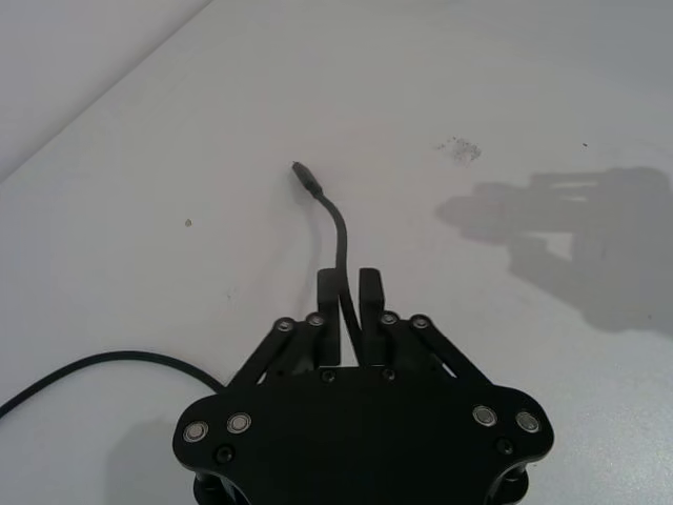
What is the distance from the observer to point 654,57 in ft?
0.881

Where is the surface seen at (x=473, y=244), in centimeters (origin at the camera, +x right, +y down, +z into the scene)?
(7.7, -0.7, 23.5)

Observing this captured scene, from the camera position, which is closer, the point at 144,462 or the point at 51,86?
the point at 144,462

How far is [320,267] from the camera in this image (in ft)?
0.814

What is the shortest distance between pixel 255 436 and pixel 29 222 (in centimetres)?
31.4

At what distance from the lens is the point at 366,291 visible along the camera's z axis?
0.159m

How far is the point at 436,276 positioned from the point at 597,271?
8.2 cm

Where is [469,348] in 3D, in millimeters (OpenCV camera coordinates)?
(67, 47, 211)

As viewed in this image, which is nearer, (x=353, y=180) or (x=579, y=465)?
(x=579, y=465)

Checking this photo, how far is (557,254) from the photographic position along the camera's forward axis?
0.732 feet

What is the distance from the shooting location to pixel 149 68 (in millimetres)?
366

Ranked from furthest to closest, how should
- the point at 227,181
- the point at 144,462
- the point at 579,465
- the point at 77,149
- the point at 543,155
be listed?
the point at 77,149
the point at 227,181
the point at 543,155
the point at 144,462
the point at 579,465

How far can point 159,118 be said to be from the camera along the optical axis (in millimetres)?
336

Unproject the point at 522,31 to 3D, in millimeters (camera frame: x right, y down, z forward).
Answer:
(135, -166, 301)

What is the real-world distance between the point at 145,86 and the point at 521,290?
13.39 inches

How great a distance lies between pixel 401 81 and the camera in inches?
11.88

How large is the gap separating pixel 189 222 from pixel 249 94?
0.389 feet

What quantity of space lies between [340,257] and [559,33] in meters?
0.228

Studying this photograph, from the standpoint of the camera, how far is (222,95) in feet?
1.093

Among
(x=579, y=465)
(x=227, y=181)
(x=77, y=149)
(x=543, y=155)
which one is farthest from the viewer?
(x=77, y=149)

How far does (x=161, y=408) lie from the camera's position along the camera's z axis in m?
0.230

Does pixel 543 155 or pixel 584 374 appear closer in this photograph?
pixel 584 374

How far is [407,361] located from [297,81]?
10.30 inches
